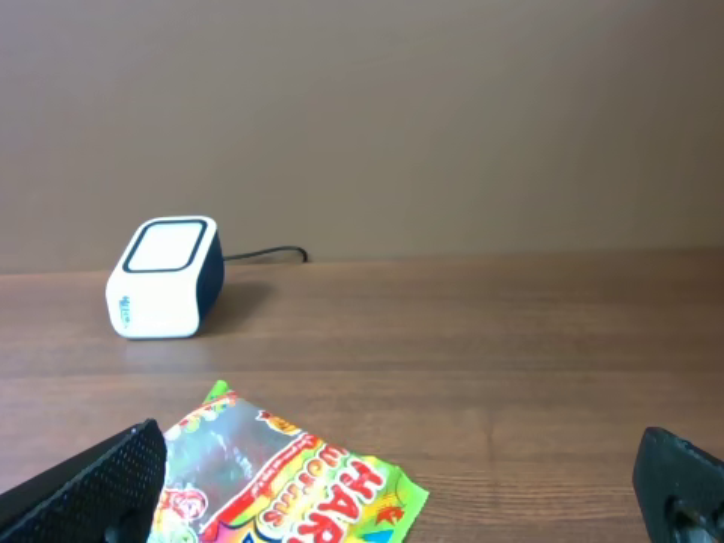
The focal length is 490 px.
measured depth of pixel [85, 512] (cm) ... 7.6
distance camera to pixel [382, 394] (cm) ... 39.6
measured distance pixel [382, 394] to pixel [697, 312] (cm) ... 33.2
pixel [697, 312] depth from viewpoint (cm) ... 46.3
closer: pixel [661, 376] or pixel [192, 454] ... pixel [192, 454]
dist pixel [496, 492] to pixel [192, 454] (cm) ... 18.6
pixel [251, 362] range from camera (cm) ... 45.3
